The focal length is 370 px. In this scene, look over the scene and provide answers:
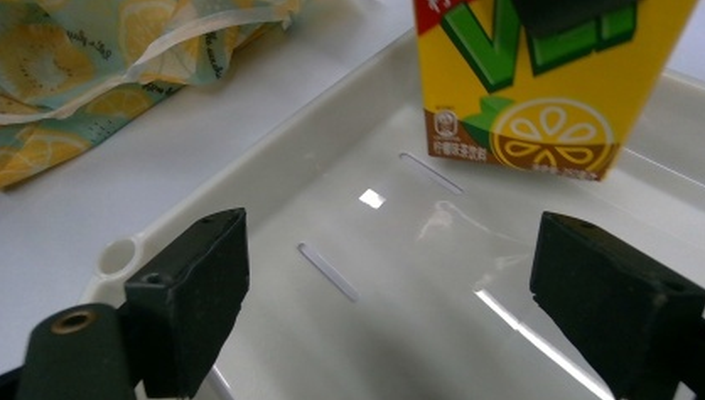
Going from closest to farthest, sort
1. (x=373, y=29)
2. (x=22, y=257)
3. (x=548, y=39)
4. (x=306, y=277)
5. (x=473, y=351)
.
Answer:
1. (x=548, y=39)
2. (x=473, y=351)
3. (x=306, y=277)
4. (x=22, y=257)
5. (x=373, y=29)

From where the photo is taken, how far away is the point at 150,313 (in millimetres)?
61

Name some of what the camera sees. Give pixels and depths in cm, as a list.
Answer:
- tray floor (402, 252): 14.7 cm
- carton (543, 75): 11.3 cm

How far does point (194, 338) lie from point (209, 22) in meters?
0.150

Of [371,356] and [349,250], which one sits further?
[349,250]

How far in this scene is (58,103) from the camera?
0.185 m

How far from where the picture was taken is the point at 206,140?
0.195 metres

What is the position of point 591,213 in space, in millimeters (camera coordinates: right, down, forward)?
(96, 5, 146)

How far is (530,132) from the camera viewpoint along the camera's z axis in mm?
130

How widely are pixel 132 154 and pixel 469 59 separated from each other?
0.176m

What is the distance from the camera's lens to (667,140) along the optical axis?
148 millimetres

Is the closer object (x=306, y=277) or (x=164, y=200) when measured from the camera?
(x=306, y=277)

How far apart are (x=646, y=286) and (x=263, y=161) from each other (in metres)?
0.120

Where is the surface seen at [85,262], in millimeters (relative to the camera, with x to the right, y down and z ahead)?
(-121, 28, 165)

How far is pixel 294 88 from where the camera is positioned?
208mm

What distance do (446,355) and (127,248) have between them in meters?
0.114

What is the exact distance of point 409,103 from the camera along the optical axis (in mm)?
188

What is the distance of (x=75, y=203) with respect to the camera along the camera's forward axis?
18.3 centimetres
